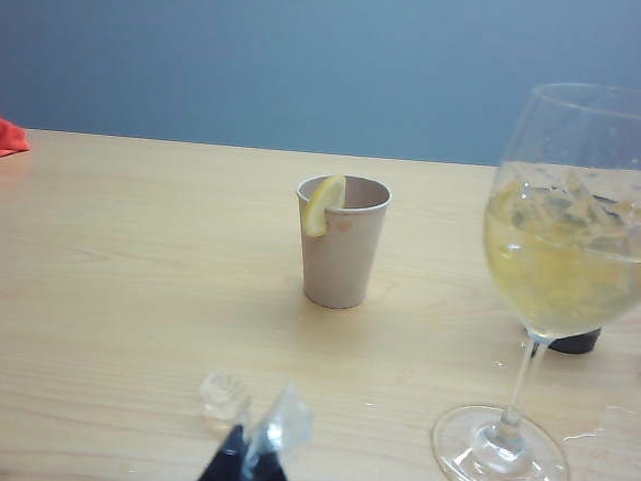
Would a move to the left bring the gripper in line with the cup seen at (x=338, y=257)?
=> no
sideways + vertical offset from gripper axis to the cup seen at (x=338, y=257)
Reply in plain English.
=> Move 3.8 cm right and 11.4 cm down.
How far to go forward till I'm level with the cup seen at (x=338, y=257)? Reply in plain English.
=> 26.4 cm.
